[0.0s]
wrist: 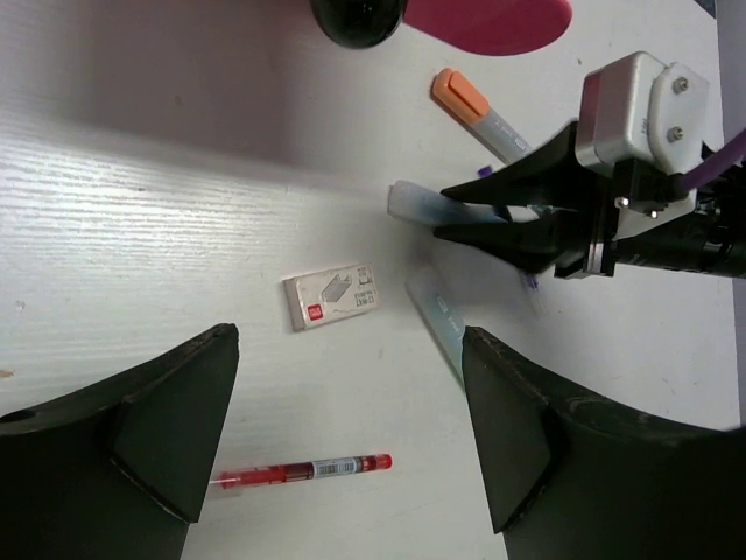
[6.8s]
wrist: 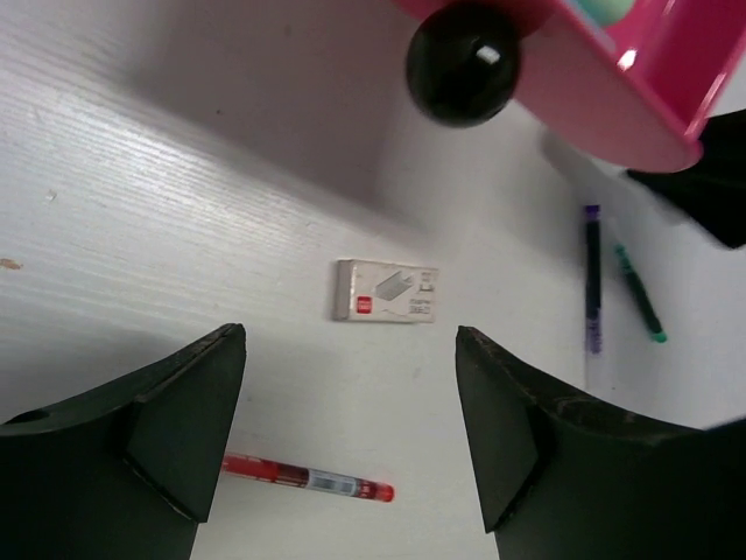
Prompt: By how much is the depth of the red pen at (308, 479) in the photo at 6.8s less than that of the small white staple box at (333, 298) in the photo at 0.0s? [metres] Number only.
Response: 0.037

